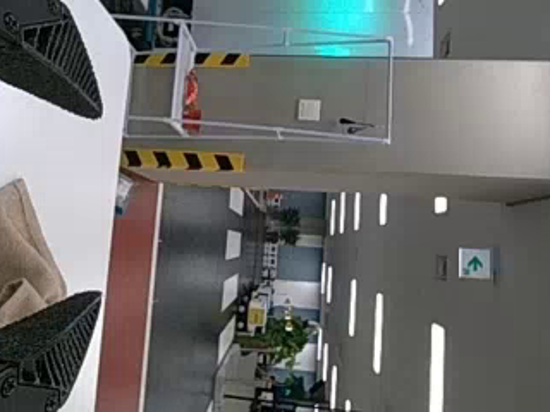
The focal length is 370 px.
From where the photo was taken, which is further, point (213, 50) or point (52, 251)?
point (213, 50)

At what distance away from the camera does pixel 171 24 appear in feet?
7.544

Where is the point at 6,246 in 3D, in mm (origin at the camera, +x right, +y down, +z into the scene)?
(-258, 39, 336)

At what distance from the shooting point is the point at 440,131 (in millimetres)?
2152

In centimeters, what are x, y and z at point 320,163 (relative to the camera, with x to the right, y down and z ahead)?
(25.5, -24.1, 216.2)

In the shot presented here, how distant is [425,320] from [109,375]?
3.543 metres

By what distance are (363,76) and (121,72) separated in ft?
6.192

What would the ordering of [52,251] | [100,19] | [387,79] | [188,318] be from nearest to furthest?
[52,251] → [100,19] → [387,79] → [188,318]

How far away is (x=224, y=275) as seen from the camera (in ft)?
22.036

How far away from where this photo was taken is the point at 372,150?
2154 millimetres

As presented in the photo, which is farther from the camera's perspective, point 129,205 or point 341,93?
point 129,205

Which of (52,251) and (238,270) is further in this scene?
(238,270)

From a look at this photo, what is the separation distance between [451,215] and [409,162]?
2.078 m

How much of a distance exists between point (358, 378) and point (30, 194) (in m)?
8.421

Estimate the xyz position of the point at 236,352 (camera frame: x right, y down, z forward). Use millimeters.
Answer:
(-874, 3269, 8225)

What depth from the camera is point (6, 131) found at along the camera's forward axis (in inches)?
13.51

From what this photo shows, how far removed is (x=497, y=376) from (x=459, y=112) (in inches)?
81.80

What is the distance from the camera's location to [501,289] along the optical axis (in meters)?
2.952

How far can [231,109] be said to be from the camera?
2222 mm

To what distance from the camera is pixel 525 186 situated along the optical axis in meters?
2.260

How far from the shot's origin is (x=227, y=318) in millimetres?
7411

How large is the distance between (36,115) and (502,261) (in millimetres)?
3284

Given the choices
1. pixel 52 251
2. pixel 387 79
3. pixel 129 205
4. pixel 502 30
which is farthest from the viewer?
pixel 502 30
